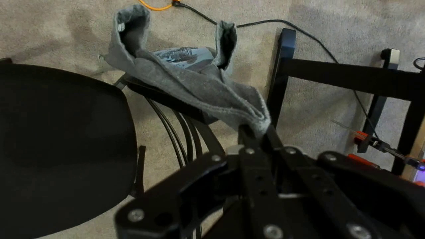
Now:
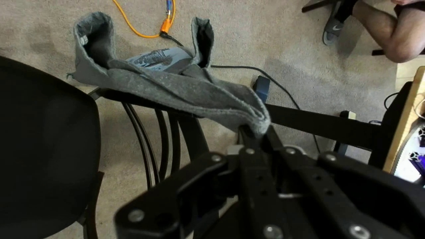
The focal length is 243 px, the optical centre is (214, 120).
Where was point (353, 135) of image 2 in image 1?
[389, 88]
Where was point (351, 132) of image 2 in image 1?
[387, 85]
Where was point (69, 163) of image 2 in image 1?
[111, 150]
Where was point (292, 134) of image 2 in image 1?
[326, 84]
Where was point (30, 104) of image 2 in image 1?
[67, 104]
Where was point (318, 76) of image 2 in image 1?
[352, 15]
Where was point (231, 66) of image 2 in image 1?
[251, 23]
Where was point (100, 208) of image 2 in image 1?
[148, 177]
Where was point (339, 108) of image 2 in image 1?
[380, 47]
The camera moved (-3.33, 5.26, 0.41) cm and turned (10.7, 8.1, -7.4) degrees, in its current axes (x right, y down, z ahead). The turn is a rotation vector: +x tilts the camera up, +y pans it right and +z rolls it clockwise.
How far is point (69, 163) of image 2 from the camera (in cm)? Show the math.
Match in image 1: (111, 150)
Lens distortion: small
Corrected for the turn = (111, 150) rotated by (-10.7, -8.1, 7.4) degrees = (56, 184)
Shift in y = 184 − 163 = 21 px
Pixels from centre = 184 − 120 = 64 px
Depth = (focal length × move down − pixels from centre × move ahead) / shift = (243 × 5.26 − 64 × 0.41) / 21 = (1278.18 − 26.24) / 21 = 1251.94 / 21 = 59.6 cm
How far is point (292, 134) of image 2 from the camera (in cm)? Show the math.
Match in image 1: (326, 84)
Lens distortion: small
Corrected for the turn = (326, 84) rotated by (-10.7, -8.1, 7.4) degrees = (287, 142)
Shift in y = 142 − 134 = 8 px, too small to triangulate
Depth by eye ≈ 150.9 cm
